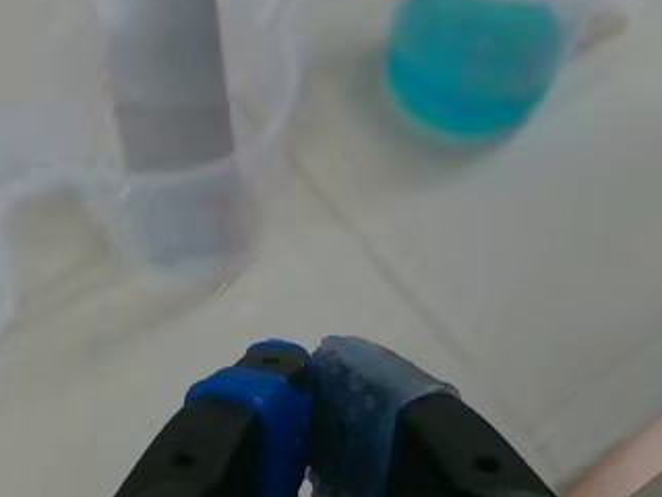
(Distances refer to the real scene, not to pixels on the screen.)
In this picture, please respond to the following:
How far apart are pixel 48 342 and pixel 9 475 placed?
55mm

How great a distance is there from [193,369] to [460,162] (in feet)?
0.493

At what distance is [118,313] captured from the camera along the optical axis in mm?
320

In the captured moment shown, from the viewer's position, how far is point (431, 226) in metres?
0.352

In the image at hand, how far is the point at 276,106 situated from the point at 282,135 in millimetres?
17

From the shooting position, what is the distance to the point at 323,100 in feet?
1.269

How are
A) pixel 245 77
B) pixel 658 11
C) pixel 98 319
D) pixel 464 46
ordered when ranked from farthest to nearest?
pixel 658 11 → pixel 245 77 → pixel 464 46 → pixel 98 319

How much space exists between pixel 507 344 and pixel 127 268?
156 mm

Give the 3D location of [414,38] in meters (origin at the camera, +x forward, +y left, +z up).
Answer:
(0.355, -0.033, 0.086)

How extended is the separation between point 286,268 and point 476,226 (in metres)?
0.082

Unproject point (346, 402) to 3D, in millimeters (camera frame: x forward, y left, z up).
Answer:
(116, -2, -22)

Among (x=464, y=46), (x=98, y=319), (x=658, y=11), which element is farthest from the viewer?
(x=658, y=11)

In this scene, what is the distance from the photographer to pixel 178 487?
0.275 ft

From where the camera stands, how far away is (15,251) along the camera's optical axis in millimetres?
332

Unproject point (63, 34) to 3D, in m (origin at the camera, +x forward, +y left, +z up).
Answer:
(0.400, 0.131, 0.105)

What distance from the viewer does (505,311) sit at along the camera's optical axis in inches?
13.07

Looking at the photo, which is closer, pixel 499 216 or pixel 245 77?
pixel 499 216

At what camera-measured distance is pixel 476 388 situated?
31.3 cm

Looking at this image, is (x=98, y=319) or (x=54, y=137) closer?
(x=98, y=319)

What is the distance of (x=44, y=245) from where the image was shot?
13.17 inches

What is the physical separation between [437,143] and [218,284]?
11.9 centimetres

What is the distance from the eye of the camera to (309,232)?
0.347m

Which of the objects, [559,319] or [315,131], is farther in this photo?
[315,131]
